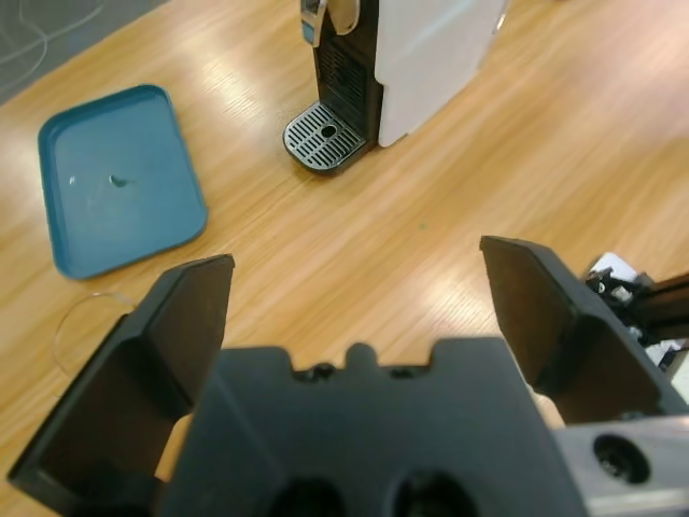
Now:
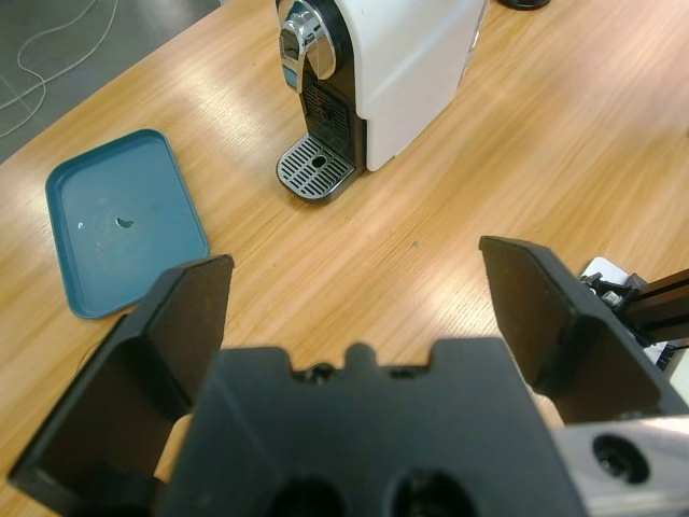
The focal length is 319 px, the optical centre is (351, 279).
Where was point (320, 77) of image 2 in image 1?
[339, 32]
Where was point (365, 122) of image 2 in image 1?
[382, 88]
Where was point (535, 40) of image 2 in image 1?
[559, 29]
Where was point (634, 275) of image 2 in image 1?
[643, 273]
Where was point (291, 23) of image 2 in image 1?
out of view
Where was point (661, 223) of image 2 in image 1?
[672, 225]
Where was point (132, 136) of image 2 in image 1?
[133, 90]
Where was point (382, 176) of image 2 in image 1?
[394, 153]
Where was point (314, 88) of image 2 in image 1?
[331, 48]
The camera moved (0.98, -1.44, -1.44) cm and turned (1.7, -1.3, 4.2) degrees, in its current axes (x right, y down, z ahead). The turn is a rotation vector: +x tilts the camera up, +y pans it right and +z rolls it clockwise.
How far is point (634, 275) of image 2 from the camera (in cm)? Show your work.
Match in image 1: (643, 273)
Lens distortion: small
With the camera's turn undone = (643, 273) rotated by (-1.7, 1.3, -4.2) degrees = (655, 260)
Disparity in x = 655 − 634 = 21 px
Pixels from centre = 655 − 351 = 304 px
Depth = (focal length × move right − pixels from centre × move ahead) ÷ disparity = (319 × 0.98 − 304 × (-1.44)) ÷ 21 = (312.62 − (-437.76)) ÷ 21 = 750.38 ÷ 21 = 35.7 cm
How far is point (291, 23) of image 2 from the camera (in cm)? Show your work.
Match in image 1: out of view, so can't triangulate
Depth ≈ 25.0 cm
